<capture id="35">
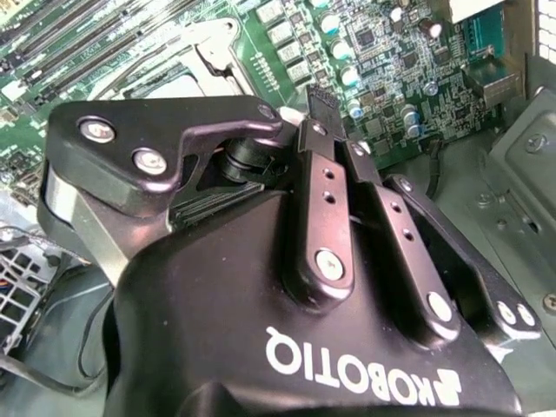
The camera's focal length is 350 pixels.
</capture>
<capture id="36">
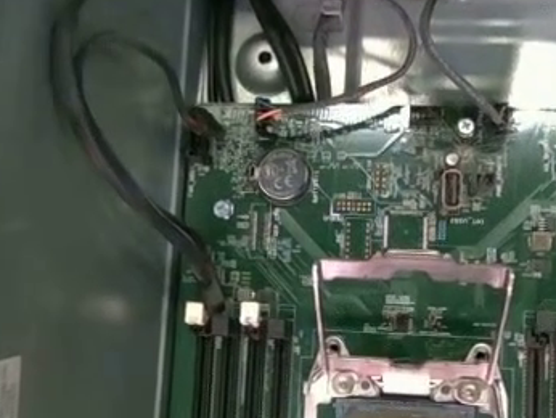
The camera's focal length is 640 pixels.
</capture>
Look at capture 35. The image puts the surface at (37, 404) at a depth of 9.3 in.
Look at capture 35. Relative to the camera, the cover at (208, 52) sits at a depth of 6.8 in.
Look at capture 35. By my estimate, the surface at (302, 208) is 2.9 in from the camera.
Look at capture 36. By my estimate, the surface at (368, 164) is 9.9 in from the camera.
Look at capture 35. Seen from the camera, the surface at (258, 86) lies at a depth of 7.4 in.
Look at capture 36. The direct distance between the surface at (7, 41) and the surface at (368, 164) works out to 5.6 in.
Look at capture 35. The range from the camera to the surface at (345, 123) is 7.9 in.
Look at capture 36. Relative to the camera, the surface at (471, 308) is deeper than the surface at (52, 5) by 2.8 in.
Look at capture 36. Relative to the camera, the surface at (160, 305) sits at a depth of 9.7 in.
